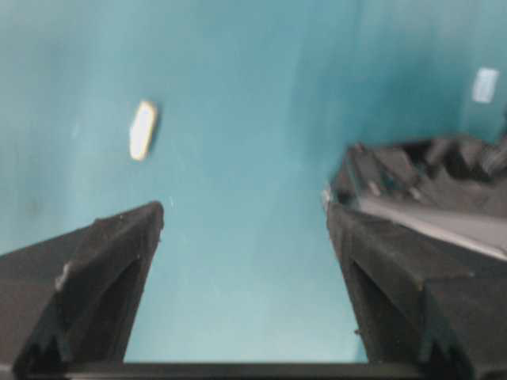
[request] What's your best estimate of how long the tiny whitish rod is in m? Digits only.
[reply] 0.03
[request] Give the depth of the tiny whitish rod relative to the camera. Measure in m. Digits only.
[reply] 0.28
